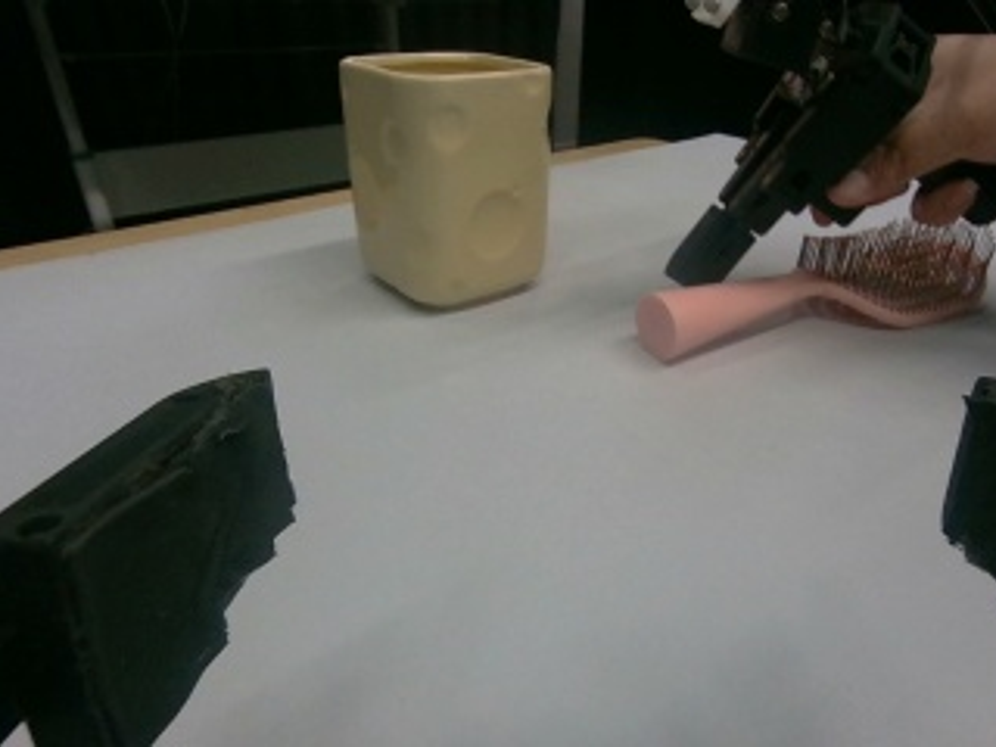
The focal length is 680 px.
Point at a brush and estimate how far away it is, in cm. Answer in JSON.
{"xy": [829, 287], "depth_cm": 34.0}
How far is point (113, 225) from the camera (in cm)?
154.8
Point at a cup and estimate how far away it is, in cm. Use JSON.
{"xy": [443, 172], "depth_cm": 29.7}
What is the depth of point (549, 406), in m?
0.267
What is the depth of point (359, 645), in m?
0.170
